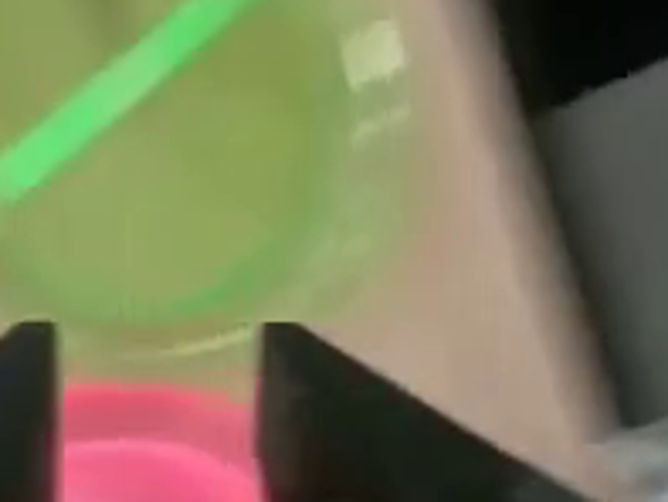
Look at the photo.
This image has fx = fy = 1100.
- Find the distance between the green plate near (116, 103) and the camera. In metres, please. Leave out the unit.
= 0.286
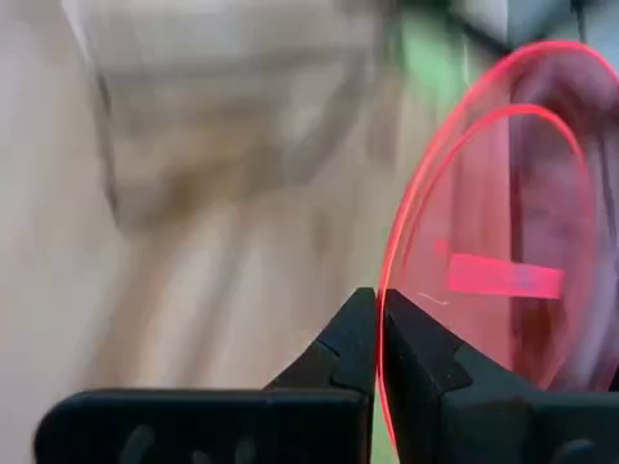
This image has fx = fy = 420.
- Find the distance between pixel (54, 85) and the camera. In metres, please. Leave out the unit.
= 0.387
